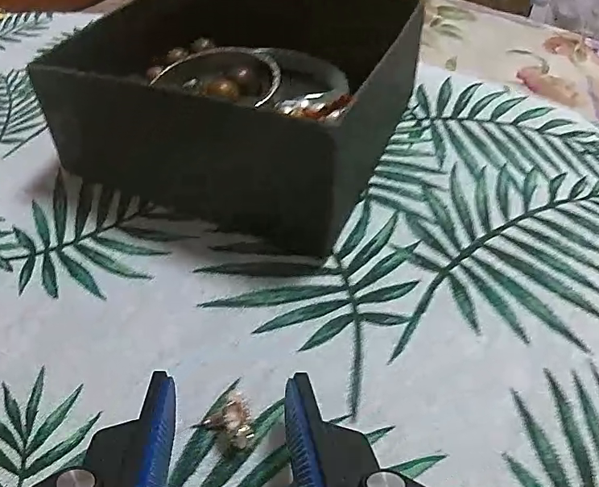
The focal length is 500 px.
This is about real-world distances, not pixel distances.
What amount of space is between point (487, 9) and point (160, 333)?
1.286 m

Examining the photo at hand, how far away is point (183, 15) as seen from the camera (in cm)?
24.5

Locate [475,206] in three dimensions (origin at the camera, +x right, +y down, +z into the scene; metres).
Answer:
(0.074, -0.016, 0.198)

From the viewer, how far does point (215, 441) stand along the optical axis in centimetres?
12.9

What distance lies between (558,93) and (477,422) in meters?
0.941

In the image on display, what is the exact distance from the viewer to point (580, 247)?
18.4 centimetres

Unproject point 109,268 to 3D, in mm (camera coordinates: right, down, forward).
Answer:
(-68, 9, 171)

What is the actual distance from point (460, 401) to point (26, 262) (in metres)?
0.163

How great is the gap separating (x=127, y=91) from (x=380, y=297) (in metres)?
0.110

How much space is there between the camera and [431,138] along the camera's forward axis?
0.753ft

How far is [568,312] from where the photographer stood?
0.162 meters

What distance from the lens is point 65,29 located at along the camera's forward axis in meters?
0.329

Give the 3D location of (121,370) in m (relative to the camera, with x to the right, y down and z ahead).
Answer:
(-0.055, 0.039, 0.143)

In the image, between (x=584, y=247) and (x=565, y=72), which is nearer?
(x=584, y=247)

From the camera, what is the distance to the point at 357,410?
13.7 cm

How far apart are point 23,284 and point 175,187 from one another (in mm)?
69

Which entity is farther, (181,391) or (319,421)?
(181,391)

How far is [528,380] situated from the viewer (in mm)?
144

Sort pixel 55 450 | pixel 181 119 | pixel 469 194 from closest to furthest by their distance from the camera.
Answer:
pixel 55 450, pixel 181 119, pixel 469 194

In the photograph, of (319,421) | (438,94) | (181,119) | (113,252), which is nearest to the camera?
(319,421)

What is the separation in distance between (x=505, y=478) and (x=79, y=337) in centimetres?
14.0

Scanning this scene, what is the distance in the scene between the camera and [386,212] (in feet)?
0.634

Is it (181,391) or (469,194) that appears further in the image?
(469,194)
